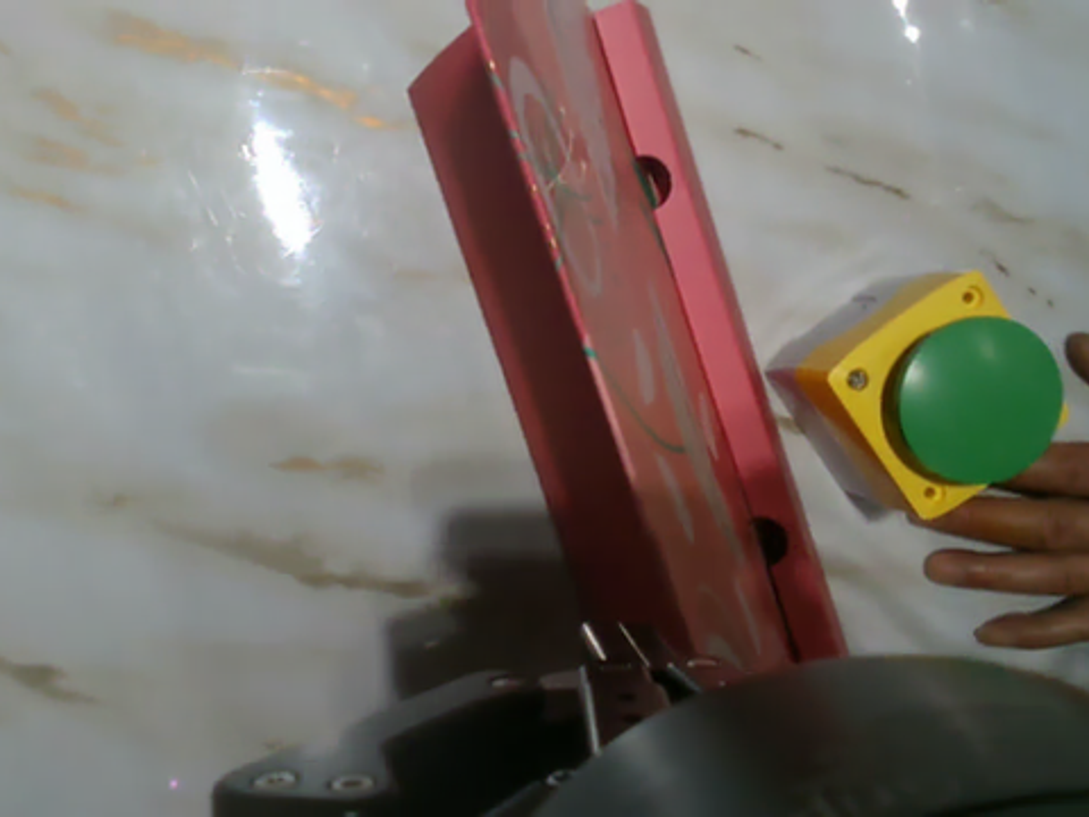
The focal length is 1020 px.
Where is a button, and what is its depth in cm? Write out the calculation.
Position in the image: (978, 375)
Endpoints: (892, 400), (1062, 400)
Span in the image = 1062 - 892 = 170 px
True span ≈ 6.0 cm
Distance from the camera = focal length * true span / span in the image = 1020 * 6.0 / 170 = 36.0 cm
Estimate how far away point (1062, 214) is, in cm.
45.3
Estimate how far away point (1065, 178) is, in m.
0.452
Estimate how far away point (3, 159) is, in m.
0.410
